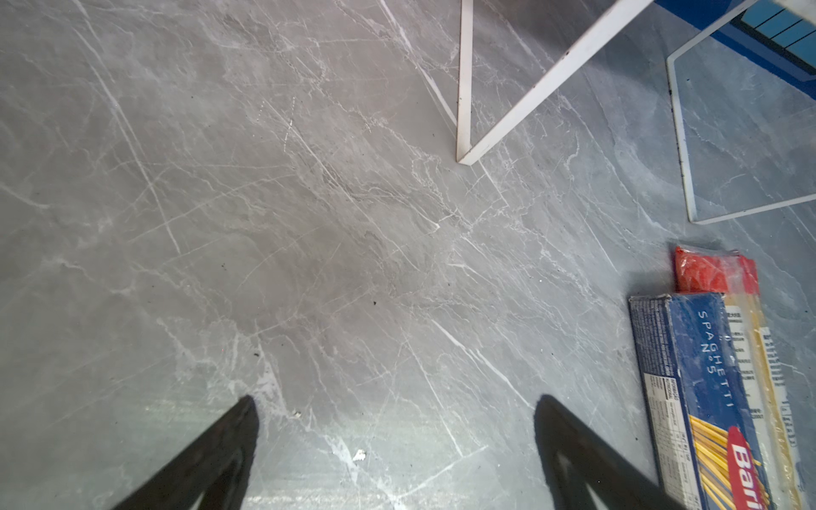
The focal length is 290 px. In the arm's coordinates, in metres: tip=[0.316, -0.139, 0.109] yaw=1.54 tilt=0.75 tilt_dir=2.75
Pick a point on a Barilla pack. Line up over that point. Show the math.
Barilla pack: at (706, 450)
Where the gripper would land: (348, 369)
Gap right in the picture ≈ 0.264 m
Gap up in the picture ≈ -0.064 m
Picture right, in the arm's axes = (cos(yaw), sin(yaw)) = (cos(1.54), sin(1.54)) = (0.031, 1.000)
Picture up, in the arm's axes = (-sin(yaw), cos(yaw)) = (-1.000, 0.031)
Move = gap right × picture right + gap up × picture up = 0.264 × (0.031, 1.000) + (-0.064) × (-1.000, 0.031) = (0.072, 0.262) m
New position = tip + move = (0.316, -0.139) + (0.072, 0.262) = (0.388, 0.123) m
Length of the move = √(0.072² + 0.262²) = 0.272 m
Lined up to begin with (within 0.02 m)? 0.272 ≥ 0.02, so no
